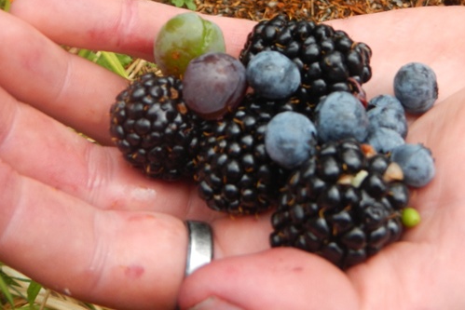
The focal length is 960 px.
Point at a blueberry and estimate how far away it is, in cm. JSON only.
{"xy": [290, 139], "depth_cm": 21.1}
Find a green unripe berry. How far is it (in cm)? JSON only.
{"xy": [185, 42], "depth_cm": 23.7}
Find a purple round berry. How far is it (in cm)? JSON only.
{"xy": [213, 85], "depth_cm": 22.3}
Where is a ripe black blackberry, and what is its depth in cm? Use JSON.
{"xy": [341, 205], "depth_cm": 19.8}
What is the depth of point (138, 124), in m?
0.23
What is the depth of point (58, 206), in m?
0.20
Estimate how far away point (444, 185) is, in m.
0.21
